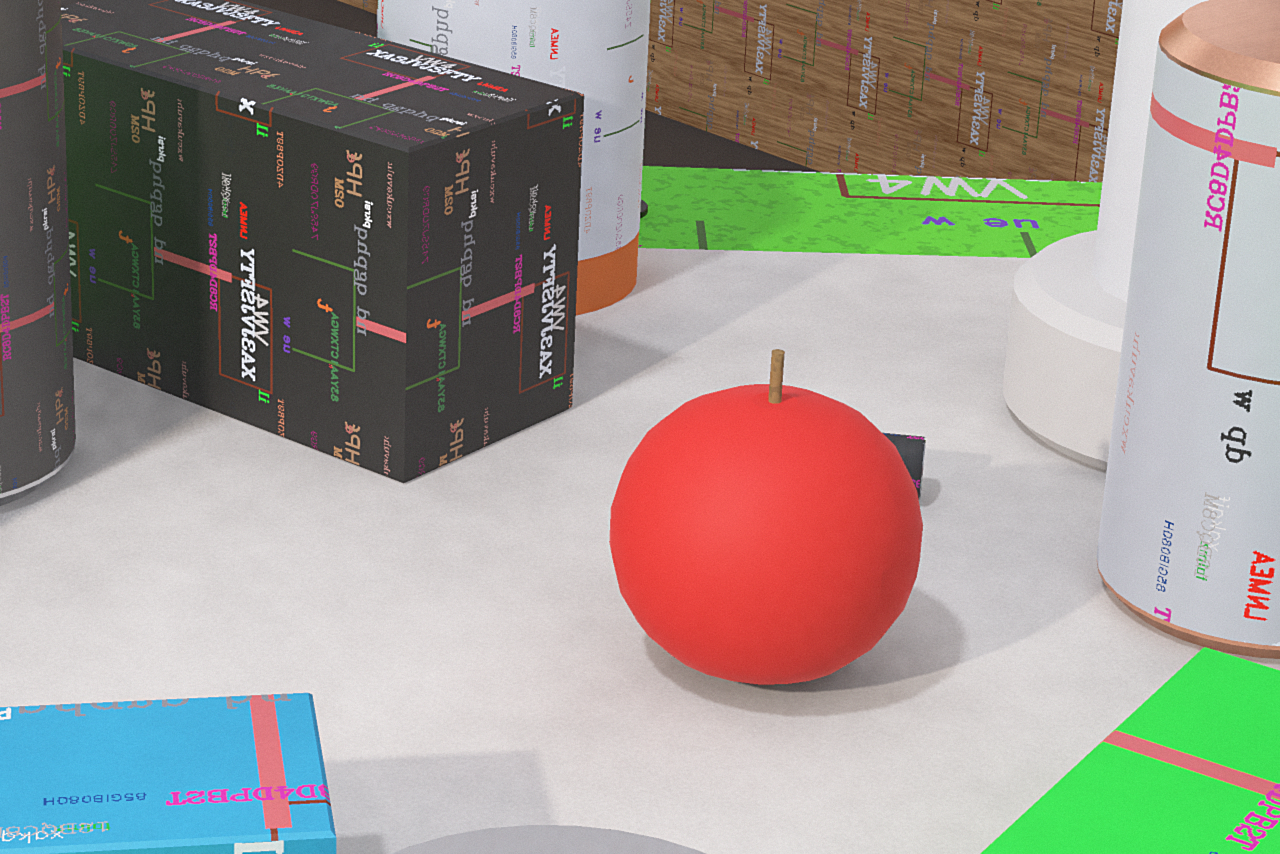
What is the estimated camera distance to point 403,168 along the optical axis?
61.5 centimetres

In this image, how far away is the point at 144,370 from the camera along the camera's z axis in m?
0.687

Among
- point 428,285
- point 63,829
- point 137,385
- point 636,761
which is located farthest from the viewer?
point 137,385

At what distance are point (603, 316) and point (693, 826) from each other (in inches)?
9.84

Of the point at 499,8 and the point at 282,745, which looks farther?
the point at 499,8

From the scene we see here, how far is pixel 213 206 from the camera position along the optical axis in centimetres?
65.5

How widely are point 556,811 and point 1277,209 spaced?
6.92 inches

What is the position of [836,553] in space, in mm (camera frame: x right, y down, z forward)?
(36, 23, 536)

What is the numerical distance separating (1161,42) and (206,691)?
0.223 metres

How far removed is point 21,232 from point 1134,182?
0.814 feet

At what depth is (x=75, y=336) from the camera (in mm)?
699

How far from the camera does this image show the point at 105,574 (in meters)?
0.597

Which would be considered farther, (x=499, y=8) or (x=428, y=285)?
(x=499, y=8)

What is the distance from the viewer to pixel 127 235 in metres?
0.676

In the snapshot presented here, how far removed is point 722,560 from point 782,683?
33 millimetres

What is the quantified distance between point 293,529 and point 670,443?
109mm

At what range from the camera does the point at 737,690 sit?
56.3 centimetres

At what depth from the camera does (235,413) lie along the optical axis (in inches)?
26.42

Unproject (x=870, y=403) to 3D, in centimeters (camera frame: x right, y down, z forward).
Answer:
(5.5, -0.6, 69.9)

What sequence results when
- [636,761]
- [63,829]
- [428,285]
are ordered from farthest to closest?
[428,285] > [636,761] > [63,829]

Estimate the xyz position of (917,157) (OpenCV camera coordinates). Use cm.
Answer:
(35.7, -34.7, 373.9)

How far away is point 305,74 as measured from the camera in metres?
0.659
